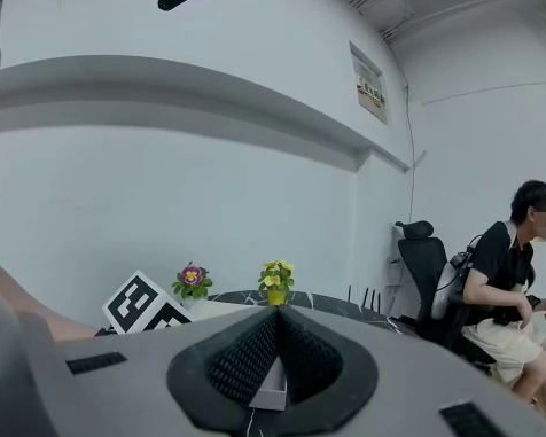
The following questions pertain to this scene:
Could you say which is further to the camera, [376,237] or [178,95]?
[376,237]

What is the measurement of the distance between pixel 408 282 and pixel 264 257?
4.474 feet

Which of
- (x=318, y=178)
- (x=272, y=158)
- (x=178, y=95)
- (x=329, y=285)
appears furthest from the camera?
(x=329, y=285)

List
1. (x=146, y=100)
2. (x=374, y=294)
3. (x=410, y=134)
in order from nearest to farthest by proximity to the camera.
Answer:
(x=146, y=100) < (x=374, y=294) < (x=410, y=134)

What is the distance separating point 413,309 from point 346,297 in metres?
0.782

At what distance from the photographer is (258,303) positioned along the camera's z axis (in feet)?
1.947

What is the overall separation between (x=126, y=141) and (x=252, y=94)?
46.5 centimetres

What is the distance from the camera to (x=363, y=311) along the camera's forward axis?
526 millimetres

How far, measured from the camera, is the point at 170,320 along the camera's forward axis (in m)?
0.150

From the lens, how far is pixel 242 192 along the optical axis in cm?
67.0

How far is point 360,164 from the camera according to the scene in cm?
103.1

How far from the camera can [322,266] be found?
3.066 ft

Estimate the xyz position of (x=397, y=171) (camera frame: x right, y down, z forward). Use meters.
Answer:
(1.010, -0.387, 1.202)

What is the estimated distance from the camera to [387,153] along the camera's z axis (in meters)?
1.010

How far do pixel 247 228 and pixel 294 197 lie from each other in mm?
272

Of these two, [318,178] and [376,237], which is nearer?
[318,178]

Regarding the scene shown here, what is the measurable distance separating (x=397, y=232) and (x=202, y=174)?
57.01 inches

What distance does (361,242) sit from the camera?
40.87 inches

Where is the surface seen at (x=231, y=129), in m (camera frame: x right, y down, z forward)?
(-0.165, -0.350, 0.628)

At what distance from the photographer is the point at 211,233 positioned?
612 mm

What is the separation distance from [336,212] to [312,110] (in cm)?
57.0

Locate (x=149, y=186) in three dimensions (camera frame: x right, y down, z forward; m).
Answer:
(-0.401, -0.105, 0.494)

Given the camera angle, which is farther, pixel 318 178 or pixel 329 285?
pixel 329 285
